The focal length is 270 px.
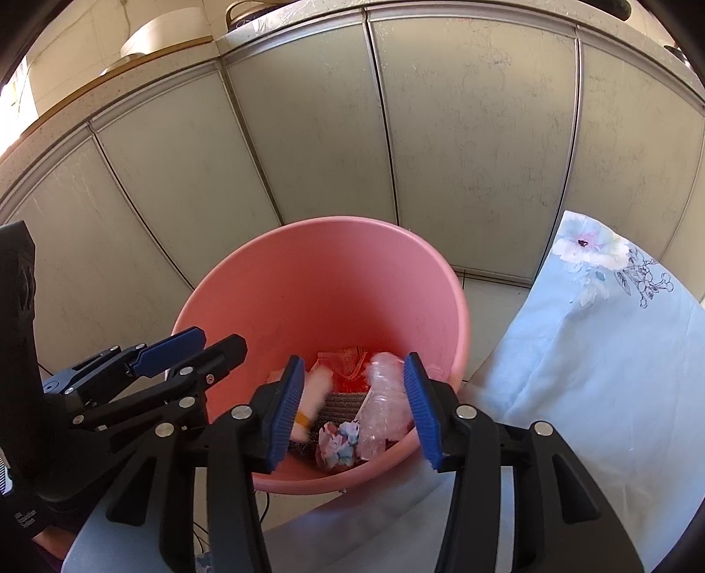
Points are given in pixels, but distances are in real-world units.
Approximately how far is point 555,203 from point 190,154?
826 mm

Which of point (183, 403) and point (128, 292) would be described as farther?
point (128, 292)

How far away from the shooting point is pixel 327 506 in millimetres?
112

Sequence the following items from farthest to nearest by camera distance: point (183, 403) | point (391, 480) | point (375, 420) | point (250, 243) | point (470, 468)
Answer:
point (250, 243)
point (375, 420)
point (391, 480)
point (183, 403)
point (470, 468)

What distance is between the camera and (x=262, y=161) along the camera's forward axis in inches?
26.34

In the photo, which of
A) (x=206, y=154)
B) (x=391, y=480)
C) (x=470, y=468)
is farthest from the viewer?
(x=206, y=154)

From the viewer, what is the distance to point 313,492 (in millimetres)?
103

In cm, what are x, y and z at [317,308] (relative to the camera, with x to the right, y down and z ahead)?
(-4.1, 2.0, 31.0)

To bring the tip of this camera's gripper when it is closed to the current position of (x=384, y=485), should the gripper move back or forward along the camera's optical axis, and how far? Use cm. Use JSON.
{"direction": "back", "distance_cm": 1.9}

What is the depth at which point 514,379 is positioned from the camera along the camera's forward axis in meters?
0.13

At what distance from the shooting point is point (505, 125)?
392mm

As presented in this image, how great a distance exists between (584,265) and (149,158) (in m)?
0.68

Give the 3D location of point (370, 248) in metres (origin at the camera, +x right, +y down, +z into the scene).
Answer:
(0.015, -0.039, 0.244)

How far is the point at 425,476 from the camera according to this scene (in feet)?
0.35

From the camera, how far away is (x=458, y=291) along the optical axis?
165mm

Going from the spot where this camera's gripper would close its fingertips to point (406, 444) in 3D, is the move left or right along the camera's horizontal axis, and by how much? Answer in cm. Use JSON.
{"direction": "right", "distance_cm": 2.3}

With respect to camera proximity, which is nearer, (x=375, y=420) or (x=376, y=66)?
(x=375, y=420)

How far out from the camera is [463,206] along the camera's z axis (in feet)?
1.89

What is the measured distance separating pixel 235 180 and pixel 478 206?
61.1 cm

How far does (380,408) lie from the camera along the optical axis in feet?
0.71

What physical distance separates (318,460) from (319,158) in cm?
62.7

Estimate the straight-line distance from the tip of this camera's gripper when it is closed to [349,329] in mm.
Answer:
211

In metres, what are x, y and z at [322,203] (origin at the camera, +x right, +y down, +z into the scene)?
(-0.087, -0.244, 0.725)

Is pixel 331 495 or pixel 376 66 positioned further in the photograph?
pixel 331 495

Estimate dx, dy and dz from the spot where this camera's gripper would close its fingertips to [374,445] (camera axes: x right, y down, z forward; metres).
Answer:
(0.016, 0.090, 0.068)

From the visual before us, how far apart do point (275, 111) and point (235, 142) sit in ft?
0.45

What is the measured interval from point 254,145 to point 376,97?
36.7 centimetres
